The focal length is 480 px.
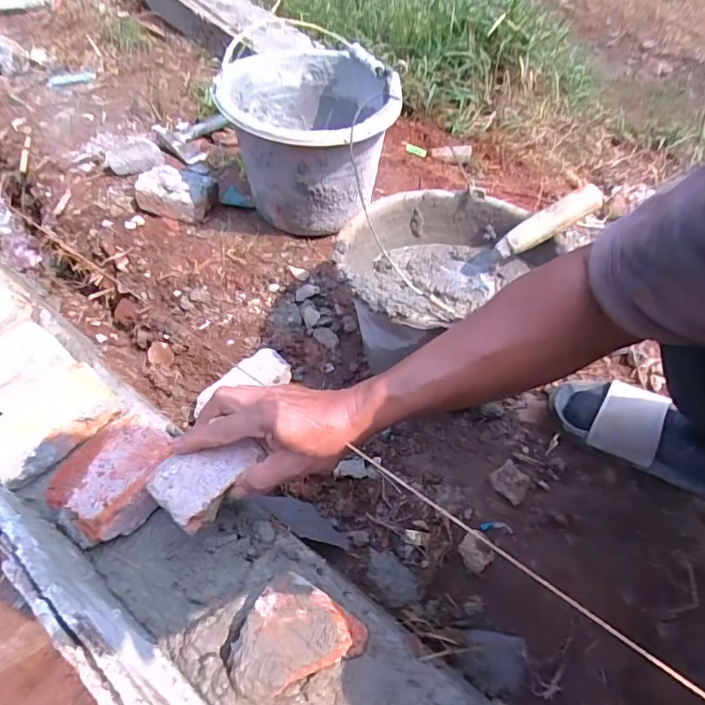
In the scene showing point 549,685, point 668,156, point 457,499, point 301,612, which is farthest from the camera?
point 668,156

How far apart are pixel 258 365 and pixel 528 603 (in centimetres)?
43.0

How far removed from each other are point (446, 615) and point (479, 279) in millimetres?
394

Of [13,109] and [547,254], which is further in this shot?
[13,109]

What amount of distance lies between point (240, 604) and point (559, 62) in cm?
132.7

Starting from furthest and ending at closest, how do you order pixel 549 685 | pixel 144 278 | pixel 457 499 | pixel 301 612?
1. pixel 144 278
2. pixel 457 499
3. pixel 549 685
4. pixel 301 612

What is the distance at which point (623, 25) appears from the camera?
1.607m

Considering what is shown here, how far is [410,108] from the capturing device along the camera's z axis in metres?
1.099

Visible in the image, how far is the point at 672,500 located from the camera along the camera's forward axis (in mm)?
594

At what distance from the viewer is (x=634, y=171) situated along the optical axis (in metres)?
1.002

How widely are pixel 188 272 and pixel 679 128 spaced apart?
3.877 ft

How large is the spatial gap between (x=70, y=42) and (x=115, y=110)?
0.473 metres

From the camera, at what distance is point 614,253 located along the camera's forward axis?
0.293 m

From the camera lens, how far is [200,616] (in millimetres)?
389

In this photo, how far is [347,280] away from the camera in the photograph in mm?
516

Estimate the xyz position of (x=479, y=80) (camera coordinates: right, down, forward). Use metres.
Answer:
(0.282, -0.601, 1.092)

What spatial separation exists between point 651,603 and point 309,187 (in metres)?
0.651

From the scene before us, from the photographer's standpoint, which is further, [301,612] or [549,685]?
[549,685]

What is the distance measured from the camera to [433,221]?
64.9cm

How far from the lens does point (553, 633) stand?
48.6cm

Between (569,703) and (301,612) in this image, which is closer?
(301,612)

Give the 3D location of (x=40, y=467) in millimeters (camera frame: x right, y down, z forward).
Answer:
(-299, 110, 460)

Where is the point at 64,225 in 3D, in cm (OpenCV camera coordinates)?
(-47.6, -20.9, 81.3)
